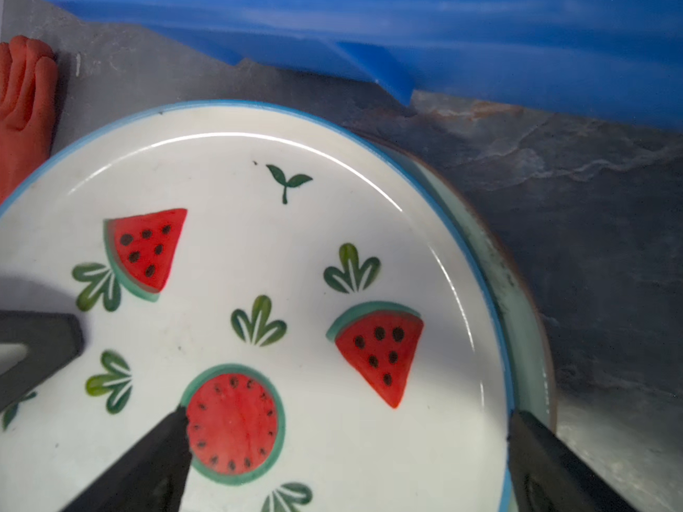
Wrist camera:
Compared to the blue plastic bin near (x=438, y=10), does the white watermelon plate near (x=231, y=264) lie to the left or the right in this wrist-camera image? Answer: left
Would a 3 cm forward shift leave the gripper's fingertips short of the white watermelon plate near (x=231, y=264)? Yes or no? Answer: yes
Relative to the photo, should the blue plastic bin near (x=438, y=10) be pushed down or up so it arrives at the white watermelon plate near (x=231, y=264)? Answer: down
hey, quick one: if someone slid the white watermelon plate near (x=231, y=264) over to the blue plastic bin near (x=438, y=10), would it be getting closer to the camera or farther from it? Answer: closer
